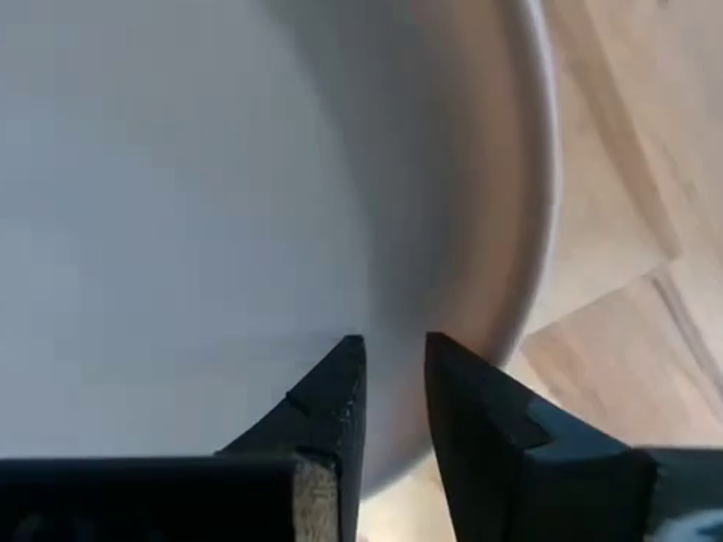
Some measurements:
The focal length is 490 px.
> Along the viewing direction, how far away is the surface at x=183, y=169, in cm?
I'd say 9.4 cm.
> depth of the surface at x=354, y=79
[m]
Looks like 0.087 m.
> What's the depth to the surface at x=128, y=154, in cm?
Approximately 9.2 cm.
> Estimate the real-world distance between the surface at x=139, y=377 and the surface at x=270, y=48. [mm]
It's about 84 mm.
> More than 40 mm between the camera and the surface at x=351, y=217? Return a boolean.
True
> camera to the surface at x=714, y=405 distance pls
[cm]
About 15.0 cm.
